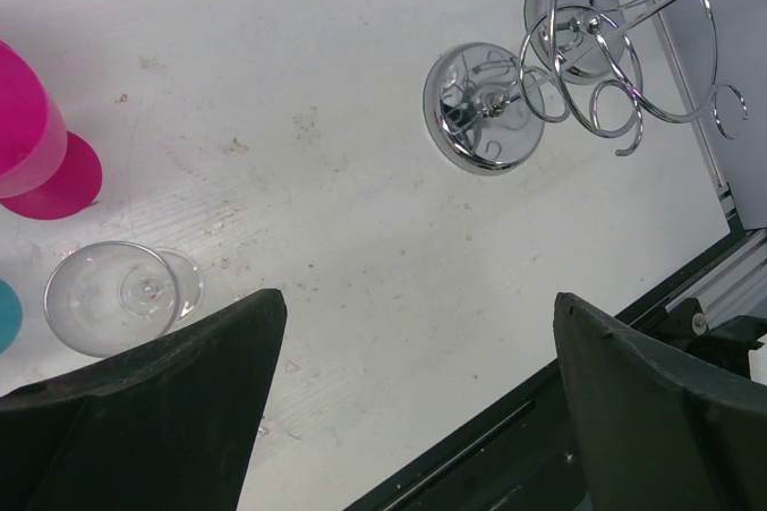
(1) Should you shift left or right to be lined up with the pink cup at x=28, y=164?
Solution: Left.
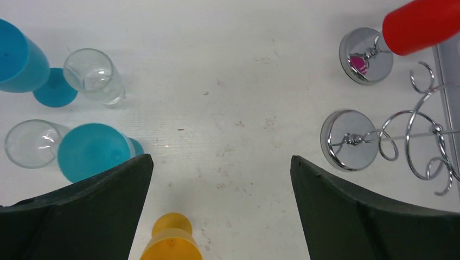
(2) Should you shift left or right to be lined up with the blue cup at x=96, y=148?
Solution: Left.
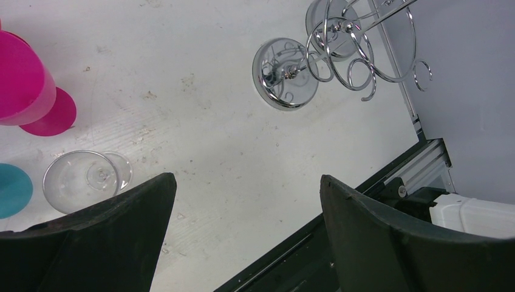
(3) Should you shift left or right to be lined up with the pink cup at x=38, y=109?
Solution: Left.
